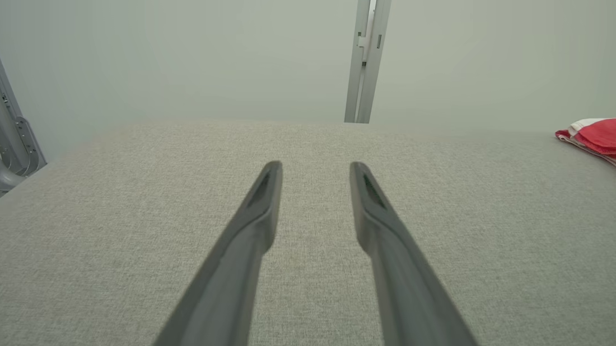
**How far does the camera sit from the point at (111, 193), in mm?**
Depth: 304mm.

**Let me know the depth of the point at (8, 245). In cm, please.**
Close to 24.3cm.

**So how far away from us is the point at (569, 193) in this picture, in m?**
That's 0.341m.

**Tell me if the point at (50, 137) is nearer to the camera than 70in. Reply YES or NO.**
YES

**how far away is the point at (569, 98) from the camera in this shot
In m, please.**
Maybe 0.813m.

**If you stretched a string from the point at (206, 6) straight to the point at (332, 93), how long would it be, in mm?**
My estimate is 404mm.

